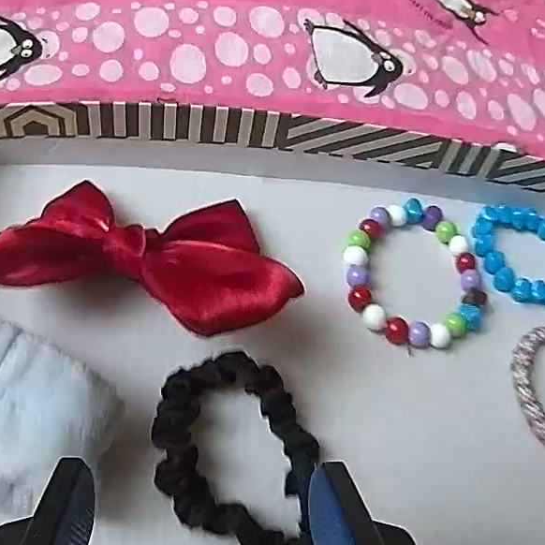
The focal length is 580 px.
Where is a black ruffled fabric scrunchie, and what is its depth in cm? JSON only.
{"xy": [177, 478], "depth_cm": 17.6}
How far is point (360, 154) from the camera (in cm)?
23.2
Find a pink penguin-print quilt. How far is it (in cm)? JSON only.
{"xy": [287, 1], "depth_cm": 28.8}
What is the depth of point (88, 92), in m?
0.262
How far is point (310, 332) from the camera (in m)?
0.214
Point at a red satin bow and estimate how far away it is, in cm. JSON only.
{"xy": [203, 267], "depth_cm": 19.0}
